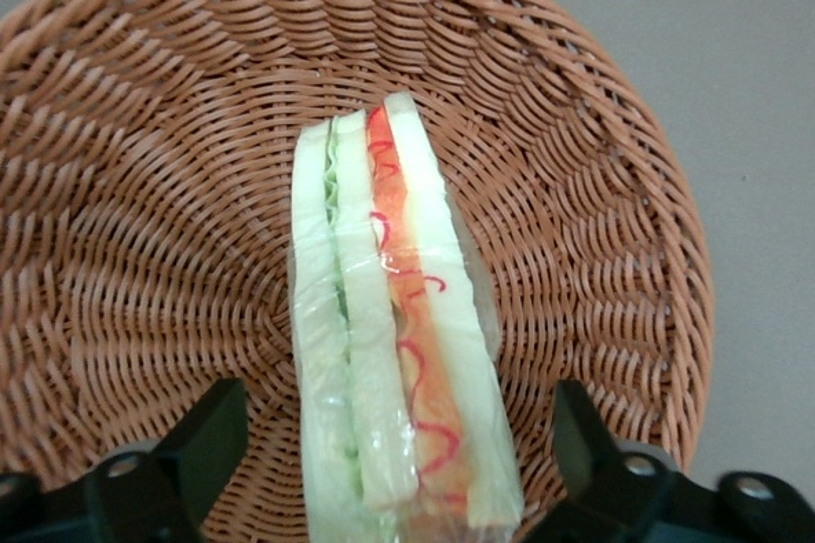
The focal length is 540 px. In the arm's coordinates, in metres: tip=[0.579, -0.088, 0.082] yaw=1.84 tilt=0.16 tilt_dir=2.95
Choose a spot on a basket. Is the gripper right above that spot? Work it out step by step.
Basket: at (167, 70)
Going straight down, the gripper lands at: (404, 390)
Error right in the picture ≈ -0.091 m
Error up in the picture ≈ 0.110 m
Picture right, in the arm's axes = (cos(yaw), sin(yaw)) = (cos(1.84), sin(1.84)) = (-0.266, 0.964)
Picture up, in the arm's axes = (-sin(yaw), cos(yaw)) = (-0.964, -0.266)
Move = error right × picture right + error up × picture up = -0.091 × (-0.266, 0.964) + 0.110 × (-0.964, -0.266) = (-0.082, -0.117) m
Goal = tip + move = (0.579, -0.088) + (-0.082, -0.117) = (0.497, -0.205) m
Length of the move = √((-0.082)² + (-0.117)²) = 0.143 m
Lined up (within 0.02 m)? 0.143 ≥ 0.02, so no
